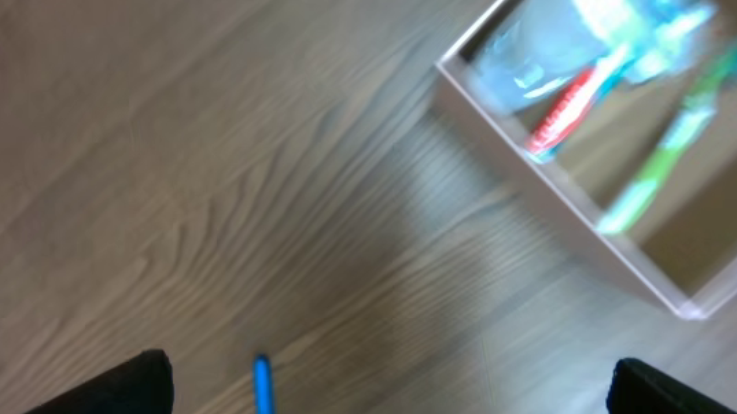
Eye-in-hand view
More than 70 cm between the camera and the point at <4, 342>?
no
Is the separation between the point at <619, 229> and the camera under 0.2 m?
no
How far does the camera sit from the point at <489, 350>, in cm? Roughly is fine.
approx. 33 cm
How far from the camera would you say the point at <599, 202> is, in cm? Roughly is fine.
approx. 32 cm
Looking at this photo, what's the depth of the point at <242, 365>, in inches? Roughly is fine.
approx. 14 in
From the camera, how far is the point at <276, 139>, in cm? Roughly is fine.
approx. 34 cm
